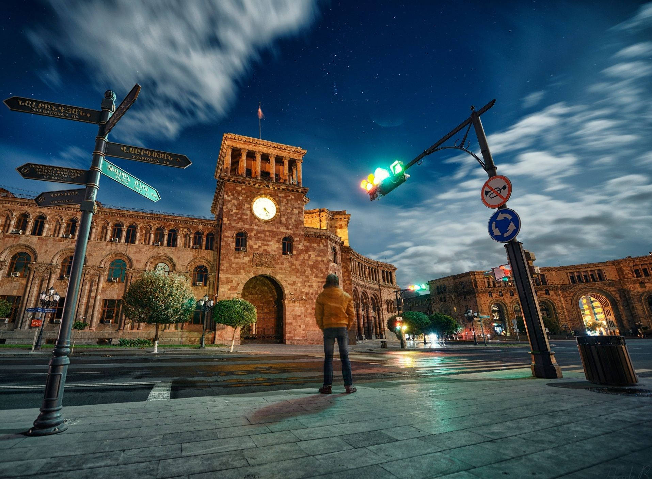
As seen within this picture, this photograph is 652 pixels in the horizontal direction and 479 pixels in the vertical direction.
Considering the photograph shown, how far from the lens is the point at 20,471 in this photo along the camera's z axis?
6.33ft

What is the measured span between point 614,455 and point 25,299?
3278 cm

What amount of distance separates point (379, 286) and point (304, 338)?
25.2 metres

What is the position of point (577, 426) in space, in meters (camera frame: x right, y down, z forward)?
(2.33, 1.73, 2.76)

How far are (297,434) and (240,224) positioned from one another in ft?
88.5

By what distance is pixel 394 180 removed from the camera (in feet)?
32.2

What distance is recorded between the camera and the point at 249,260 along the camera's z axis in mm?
27609

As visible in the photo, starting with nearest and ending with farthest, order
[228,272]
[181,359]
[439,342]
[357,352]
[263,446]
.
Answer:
[263,446] < [181,359] < [357,352] < [228,272] < [439,342]

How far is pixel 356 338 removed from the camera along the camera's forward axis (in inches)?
1374

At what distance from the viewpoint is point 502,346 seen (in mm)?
28594

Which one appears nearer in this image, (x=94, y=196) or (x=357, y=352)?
(x=94, y=196)

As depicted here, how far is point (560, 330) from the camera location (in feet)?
153

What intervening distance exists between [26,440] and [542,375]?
301 inches

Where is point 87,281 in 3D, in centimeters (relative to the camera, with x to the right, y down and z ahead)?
(-1912, 336, 2395)

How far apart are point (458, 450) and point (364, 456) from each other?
72 cm

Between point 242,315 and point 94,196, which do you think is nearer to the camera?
point 94,196

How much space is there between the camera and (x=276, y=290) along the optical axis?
29250 mm

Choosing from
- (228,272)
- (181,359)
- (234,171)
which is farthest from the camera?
(234,171)

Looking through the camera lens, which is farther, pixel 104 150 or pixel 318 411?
pixel 104 150

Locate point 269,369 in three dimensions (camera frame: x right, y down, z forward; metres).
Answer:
(-1.70, 3.88, 8.93)

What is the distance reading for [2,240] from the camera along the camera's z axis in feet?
76.6

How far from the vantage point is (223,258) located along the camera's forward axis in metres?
26.8

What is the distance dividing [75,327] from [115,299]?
10.3 ft
